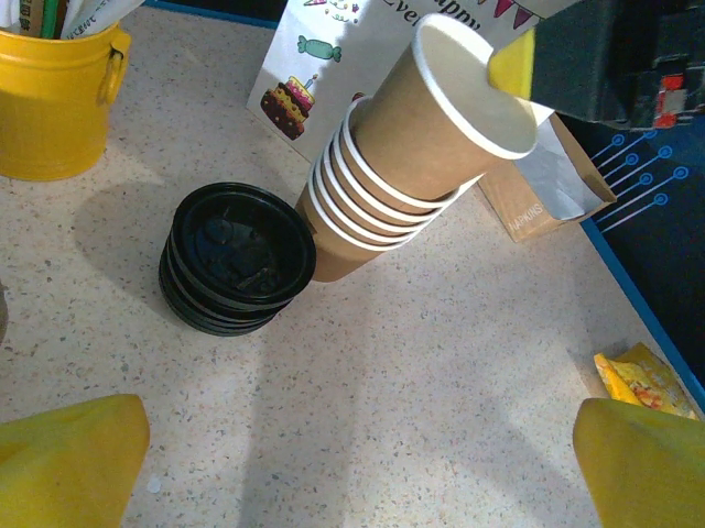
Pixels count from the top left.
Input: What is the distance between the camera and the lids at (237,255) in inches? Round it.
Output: Roughly 11 inches
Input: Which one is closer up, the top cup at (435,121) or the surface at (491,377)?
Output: The top cup at (435,121)
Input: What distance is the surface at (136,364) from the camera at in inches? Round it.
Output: Roughly 11 inches
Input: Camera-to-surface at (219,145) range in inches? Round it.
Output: Roughly 15 inches
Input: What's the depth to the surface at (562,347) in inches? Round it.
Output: Roughly 19 inches
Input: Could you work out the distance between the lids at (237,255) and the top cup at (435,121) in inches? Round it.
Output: Roughly 6 inches
